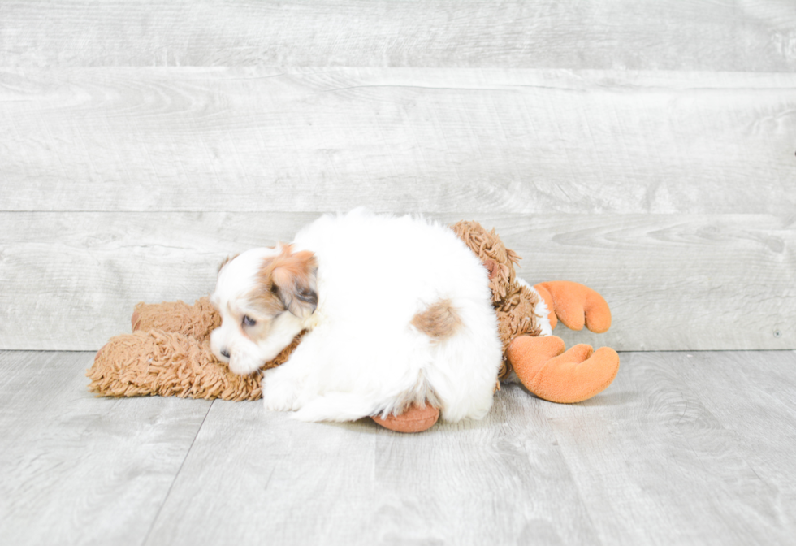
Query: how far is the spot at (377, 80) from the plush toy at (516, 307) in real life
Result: about 9.9 in
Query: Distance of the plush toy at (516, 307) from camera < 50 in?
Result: yep
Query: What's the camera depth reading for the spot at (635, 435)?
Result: about 27.0 in
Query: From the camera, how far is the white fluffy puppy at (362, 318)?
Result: about 26.0 in
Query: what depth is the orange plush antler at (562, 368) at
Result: about 28.2 in
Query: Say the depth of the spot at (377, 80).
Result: about 30.7 in
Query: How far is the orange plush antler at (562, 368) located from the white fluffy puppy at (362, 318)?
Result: about 7.3 in
